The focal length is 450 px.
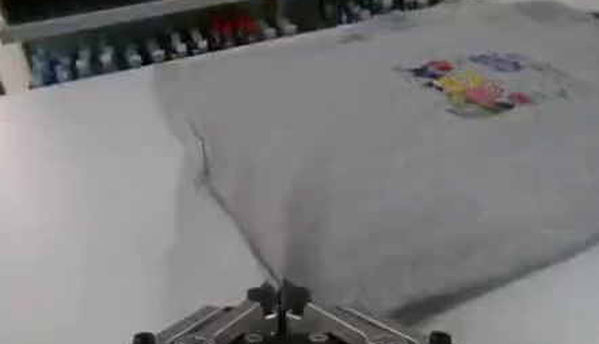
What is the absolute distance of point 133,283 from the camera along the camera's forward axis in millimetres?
278

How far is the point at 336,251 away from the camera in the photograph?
0.286 metres

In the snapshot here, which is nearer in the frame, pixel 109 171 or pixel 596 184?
pixel 596 184

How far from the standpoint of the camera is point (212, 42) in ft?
4.603

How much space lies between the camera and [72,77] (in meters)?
1.294

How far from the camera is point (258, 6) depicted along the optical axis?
1.563m

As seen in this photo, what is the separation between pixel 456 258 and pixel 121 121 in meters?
0.366

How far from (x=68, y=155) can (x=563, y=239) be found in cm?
41.5

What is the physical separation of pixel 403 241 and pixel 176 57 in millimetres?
1227

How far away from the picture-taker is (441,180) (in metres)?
0.345

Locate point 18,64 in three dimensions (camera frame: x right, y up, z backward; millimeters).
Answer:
(-794, 306, -1186)

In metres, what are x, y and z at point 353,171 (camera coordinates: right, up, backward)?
(0.041, 0.000, -0.361)

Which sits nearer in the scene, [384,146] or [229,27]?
[384,146]

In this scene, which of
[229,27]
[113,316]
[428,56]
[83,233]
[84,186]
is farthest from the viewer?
[229,27]

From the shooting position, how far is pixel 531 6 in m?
0.691

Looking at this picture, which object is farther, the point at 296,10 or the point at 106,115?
the point at 296,10

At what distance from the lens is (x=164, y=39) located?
4.715ft

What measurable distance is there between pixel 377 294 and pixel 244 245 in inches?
3.72

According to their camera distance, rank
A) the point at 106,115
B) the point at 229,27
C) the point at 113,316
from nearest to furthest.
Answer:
the point at 113,316 → the point at 106,115 → the point at 229,27

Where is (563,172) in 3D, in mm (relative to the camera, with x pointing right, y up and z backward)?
(192, -1, -349)

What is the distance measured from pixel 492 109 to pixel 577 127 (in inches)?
2.72

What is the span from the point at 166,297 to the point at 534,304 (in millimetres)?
211

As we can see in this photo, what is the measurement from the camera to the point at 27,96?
0.551 meters
